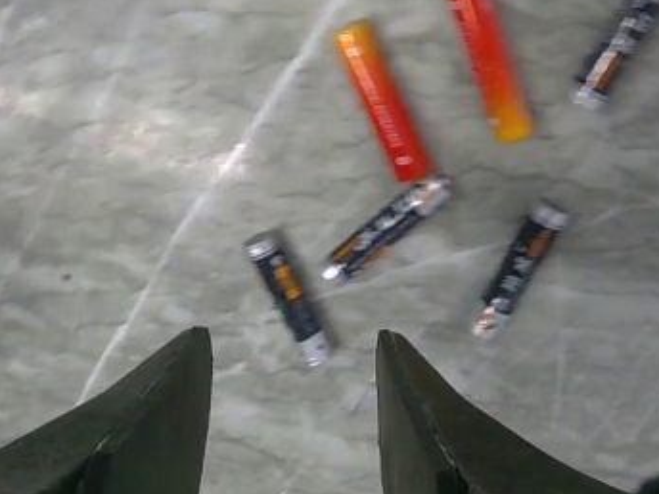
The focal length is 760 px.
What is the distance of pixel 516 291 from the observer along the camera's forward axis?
20.8cm

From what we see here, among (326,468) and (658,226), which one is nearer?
(658,226)

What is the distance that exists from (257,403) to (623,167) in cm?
13.2

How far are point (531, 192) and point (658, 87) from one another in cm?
4.1

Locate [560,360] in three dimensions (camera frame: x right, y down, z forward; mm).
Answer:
(68, 34, 224)

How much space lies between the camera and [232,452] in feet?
0.83

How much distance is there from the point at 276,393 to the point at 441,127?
100 millimetres

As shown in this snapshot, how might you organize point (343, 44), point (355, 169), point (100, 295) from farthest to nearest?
point (100, 295)
point (355, 169)
point (343, 44)

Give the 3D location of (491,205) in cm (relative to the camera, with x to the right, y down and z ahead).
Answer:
(4.5, -1.1, 21.0)

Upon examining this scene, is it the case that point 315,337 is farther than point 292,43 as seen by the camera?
Yes

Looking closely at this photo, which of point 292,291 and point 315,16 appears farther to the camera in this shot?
point 292,291

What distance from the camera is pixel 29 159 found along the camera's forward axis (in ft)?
0.74

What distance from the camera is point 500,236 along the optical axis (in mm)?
213

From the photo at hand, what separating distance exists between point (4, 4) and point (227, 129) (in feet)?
0.23

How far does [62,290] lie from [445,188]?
4.98 inches

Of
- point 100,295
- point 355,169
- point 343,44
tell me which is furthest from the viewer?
point 100,295

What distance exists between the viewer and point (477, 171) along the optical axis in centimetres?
20.7

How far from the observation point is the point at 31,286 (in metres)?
0.24

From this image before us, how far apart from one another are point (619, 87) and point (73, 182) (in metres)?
0.16

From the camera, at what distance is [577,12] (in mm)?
189

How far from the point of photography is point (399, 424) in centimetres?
10.0

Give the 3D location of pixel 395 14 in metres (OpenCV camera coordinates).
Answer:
(0.017, -0.060, 0.195)

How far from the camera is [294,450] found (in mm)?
250
